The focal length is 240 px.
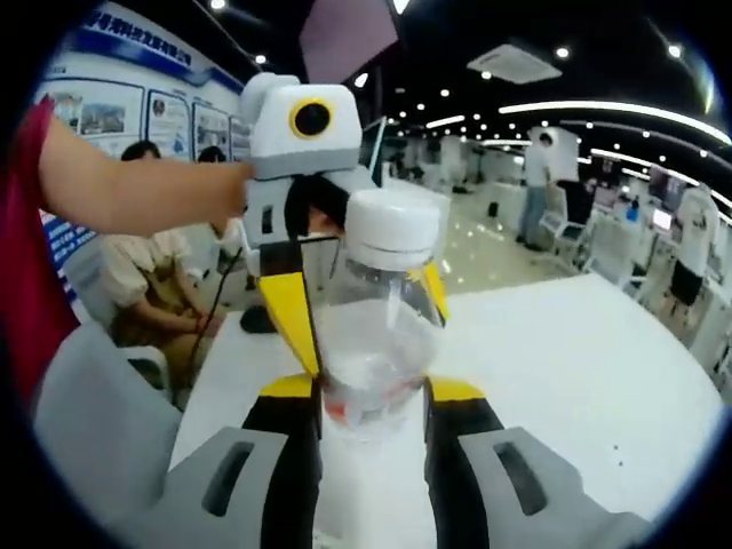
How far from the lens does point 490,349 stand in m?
0.374

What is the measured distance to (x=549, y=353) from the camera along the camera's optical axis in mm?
340

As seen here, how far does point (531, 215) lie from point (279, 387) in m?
3.569

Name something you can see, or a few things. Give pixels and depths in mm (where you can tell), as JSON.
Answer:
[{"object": "poster wall", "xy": [112, 112]}, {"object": "bottle", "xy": [372, 355], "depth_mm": 90}]

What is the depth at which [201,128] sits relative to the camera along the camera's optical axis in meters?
1.800

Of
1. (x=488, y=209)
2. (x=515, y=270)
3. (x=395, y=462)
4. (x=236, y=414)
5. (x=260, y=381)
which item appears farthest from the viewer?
(x=488, y=209)

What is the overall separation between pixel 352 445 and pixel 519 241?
3.657 m

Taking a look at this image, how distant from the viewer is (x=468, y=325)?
43.9 centimetres

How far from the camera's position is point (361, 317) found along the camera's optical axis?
0.090 meters

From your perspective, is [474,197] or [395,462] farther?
[474,197]

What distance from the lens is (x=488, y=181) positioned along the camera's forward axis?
465.7 cm

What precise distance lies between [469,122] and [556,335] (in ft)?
18.043

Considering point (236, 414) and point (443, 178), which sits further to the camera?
point (443, 178)

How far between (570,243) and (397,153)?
4061mm

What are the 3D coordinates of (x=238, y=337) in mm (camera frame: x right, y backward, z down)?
(-250, -398, 129)

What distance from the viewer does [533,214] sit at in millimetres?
2707

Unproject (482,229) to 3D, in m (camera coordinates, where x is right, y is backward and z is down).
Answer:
(1.843, -3.687, -0.674)

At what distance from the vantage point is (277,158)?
0.448 ft
